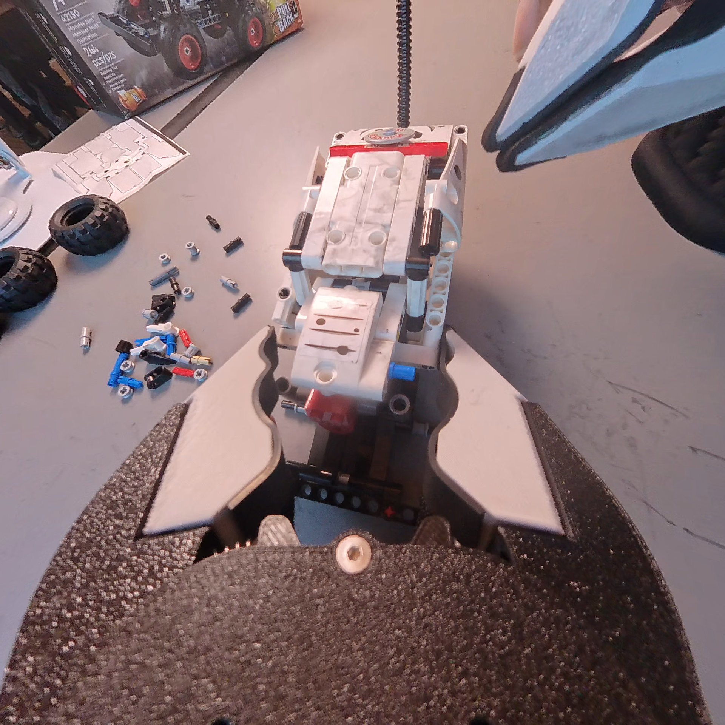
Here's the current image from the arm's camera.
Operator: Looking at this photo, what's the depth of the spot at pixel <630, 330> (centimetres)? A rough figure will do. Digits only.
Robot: 17
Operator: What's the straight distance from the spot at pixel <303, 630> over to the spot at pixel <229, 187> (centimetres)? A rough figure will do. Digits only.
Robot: 33
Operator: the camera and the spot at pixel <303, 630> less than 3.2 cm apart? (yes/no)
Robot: no
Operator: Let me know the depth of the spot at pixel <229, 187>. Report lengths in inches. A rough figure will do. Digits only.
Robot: 11
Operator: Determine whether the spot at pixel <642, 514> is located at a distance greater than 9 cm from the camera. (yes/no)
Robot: yes
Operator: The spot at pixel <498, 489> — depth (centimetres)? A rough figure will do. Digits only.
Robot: 7
